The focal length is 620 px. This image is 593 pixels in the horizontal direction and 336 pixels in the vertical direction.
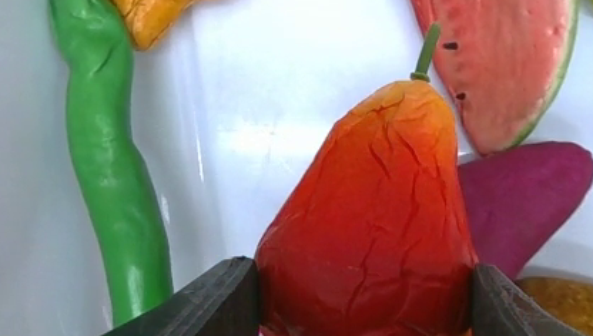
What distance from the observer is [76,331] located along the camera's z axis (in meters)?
0.21

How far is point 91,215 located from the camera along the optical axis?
21.6 centimetres

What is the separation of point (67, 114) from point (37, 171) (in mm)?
22

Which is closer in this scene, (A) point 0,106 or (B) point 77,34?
(A) point 0,106

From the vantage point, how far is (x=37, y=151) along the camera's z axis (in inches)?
8.34

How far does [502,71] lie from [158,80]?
0.436ft

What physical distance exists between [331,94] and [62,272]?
0.12m

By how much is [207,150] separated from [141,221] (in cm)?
5.0

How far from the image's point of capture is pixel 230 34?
0.25m

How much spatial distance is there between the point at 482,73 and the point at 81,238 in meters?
0.15

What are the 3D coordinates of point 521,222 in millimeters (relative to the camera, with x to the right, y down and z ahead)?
(75, 18, 197)

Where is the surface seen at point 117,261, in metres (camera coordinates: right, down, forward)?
(-0.058, 0.031, 0.212)

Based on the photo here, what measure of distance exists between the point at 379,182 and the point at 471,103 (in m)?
0.10

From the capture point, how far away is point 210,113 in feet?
0.83

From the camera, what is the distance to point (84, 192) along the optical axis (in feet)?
0.71

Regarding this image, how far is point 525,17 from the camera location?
20.6 cm

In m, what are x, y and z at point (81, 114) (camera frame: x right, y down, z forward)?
(-0.070, -0.017, 0.218)

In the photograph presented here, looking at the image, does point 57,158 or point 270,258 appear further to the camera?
point 57,158

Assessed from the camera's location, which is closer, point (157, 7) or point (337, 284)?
point (337, 284)

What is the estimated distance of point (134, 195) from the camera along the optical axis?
0.708 ft

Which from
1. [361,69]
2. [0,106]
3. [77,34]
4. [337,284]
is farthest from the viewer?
[361,69]

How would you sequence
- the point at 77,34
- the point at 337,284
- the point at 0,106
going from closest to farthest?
the point at 337,284, the point at 0,106, the point at 77,34

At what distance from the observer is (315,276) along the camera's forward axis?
0.14 m
